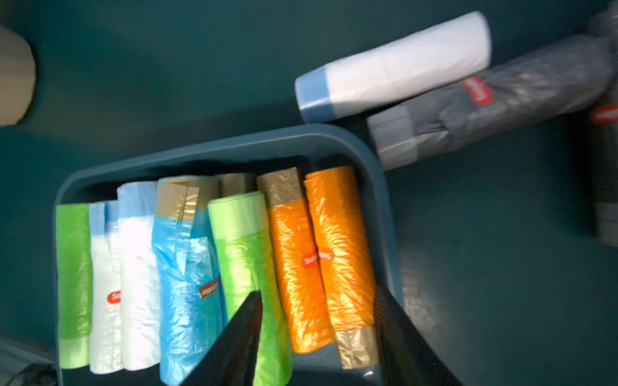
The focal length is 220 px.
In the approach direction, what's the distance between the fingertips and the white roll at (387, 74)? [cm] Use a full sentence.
The remaining forward travel before the fingers are even with the white roll at (387, 74) is 13.9 centimetres.
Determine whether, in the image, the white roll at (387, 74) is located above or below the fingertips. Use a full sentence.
In the image, the white roll at (387, 74) is above the fingertips.
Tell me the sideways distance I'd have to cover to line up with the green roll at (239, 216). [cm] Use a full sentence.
The arm's lateral step to align the jaws with the green roll at (239, 216) is 6.1 centimetres left.
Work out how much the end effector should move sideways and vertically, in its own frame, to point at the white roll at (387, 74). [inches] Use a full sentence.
The sideways and vertical offset from the gripper's axis to the white roll at (387, 74) is 2.4 inches right and 3.3 inches up.
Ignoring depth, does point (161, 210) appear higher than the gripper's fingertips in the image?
Yes.
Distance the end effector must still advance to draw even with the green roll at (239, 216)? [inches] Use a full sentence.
The fingertips would draw even with the green roll at (239, 216) after a forward move of 3.3 inches.
